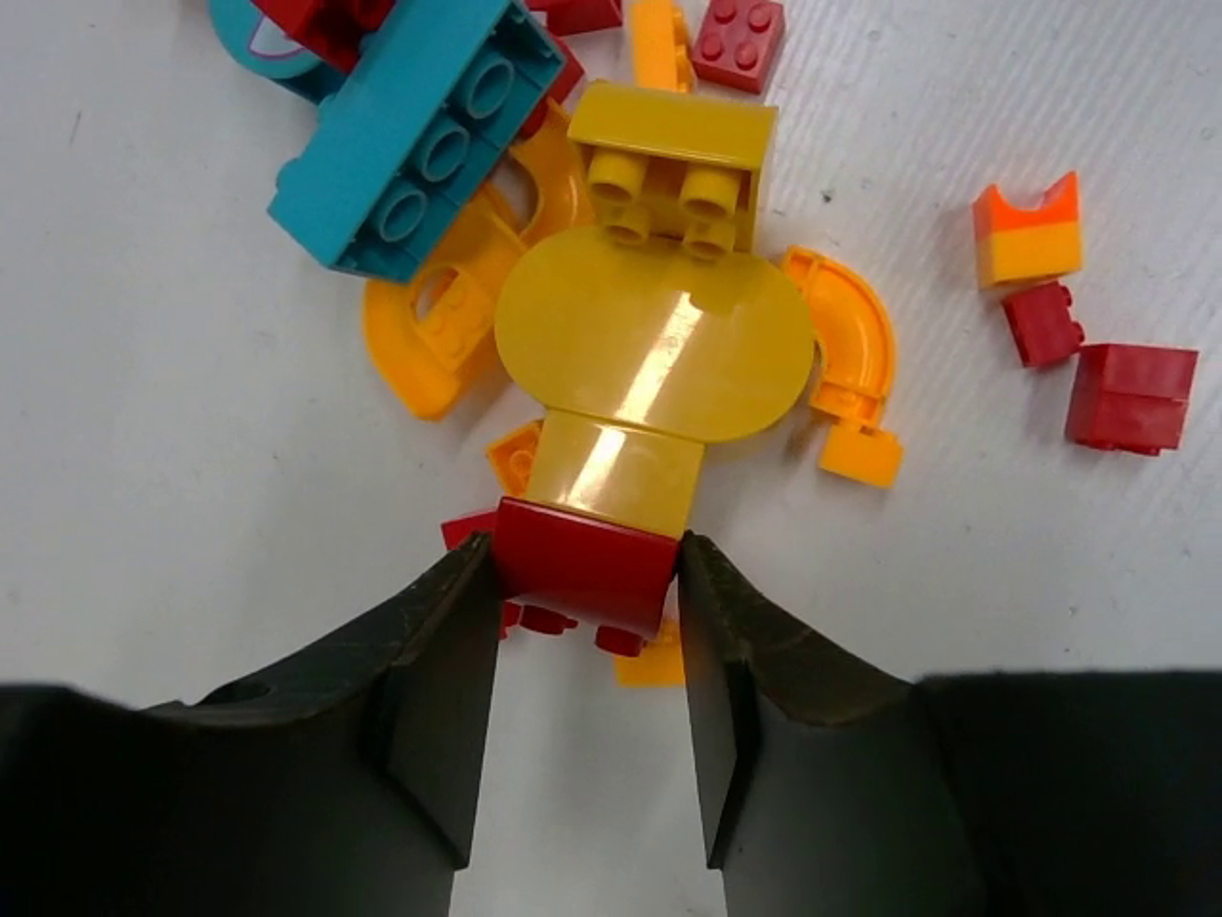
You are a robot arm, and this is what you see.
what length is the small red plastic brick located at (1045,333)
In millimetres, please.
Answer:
16 millimetres
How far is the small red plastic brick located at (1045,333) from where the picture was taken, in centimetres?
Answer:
15.4 centimetres
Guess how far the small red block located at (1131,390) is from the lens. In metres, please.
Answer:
0.144 metres
